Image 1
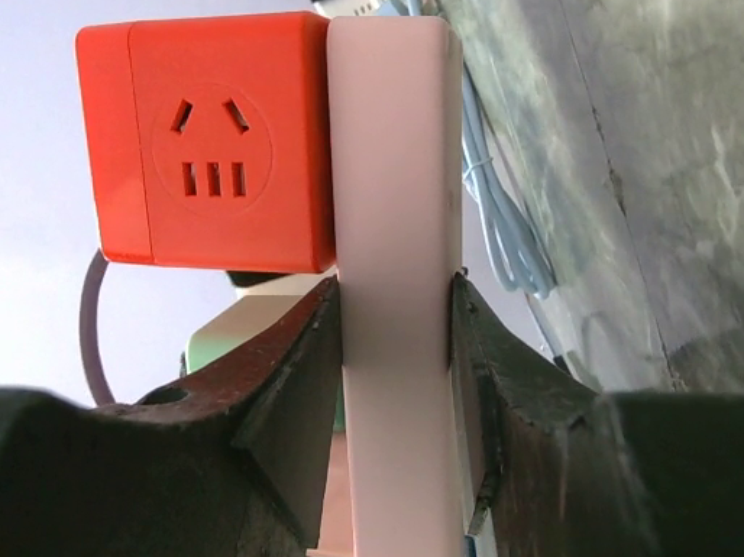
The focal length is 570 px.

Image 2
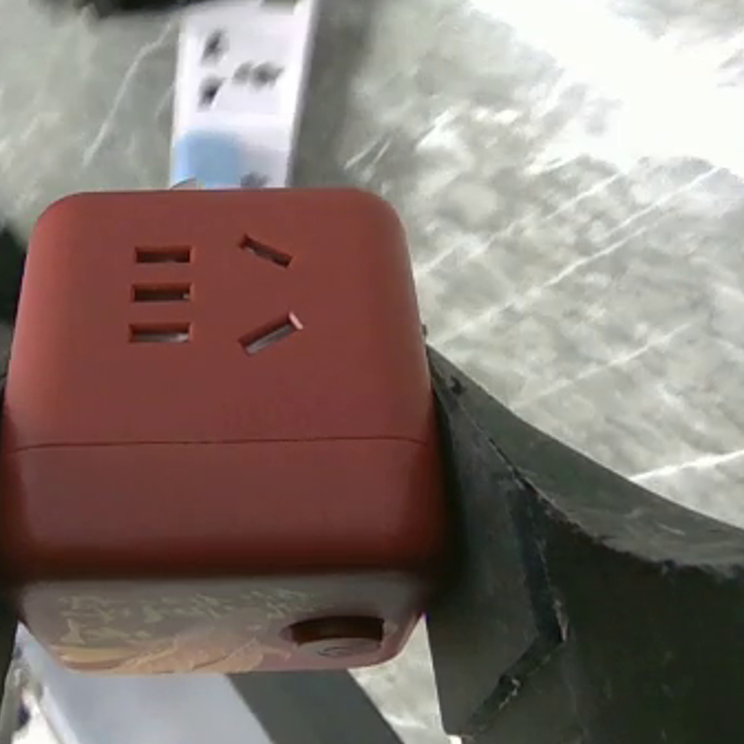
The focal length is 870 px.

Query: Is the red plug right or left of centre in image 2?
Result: left
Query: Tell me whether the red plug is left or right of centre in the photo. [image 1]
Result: left
